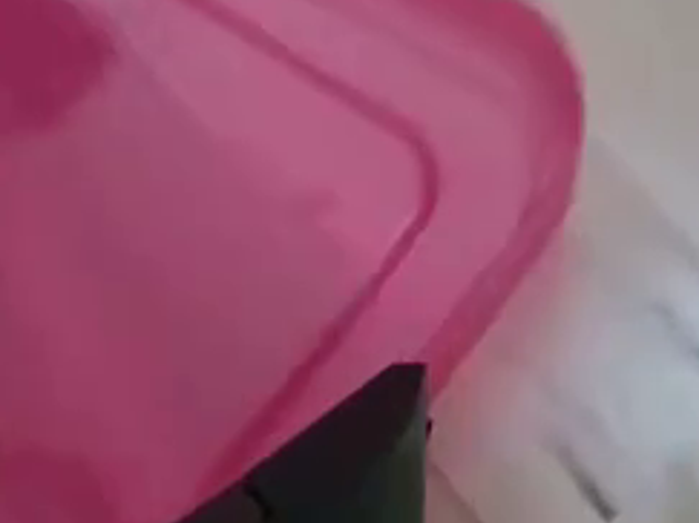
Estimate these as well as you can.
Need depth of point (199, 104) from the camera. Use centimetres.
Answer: 18.4 cm, roughly.
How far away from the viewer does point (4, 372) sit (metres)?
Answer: Approximately 0.176 m.
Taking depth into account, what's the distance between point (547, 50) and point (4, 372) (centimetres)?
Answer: 11.4 cm or so.
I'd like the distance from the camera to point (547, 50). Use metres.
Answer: I'd estimate 0.169 m.
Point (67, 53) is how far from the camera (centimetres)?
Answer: The camera is 19.5 cm from point (67, 53).
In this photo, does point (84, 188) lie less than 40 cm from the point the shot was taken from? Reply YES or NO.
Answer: YES.
